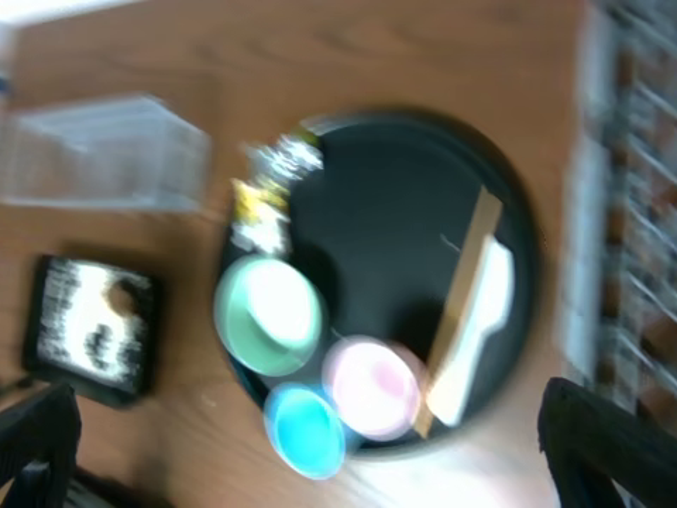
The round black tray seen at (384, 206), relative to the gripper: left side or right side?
Right
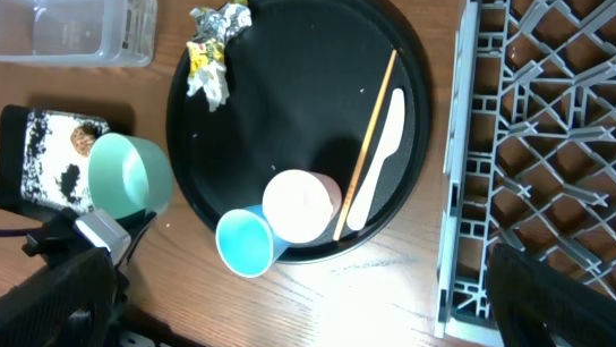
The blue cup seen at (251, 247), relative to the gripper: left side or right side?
Left
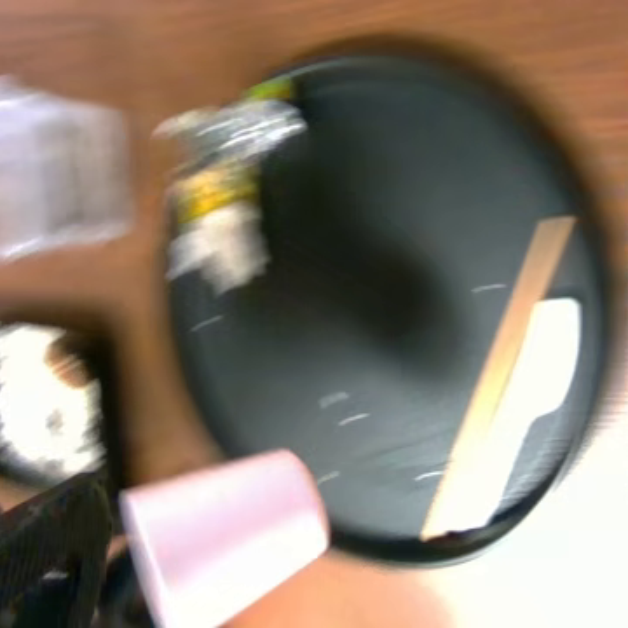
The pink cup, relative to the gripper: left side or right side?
Left
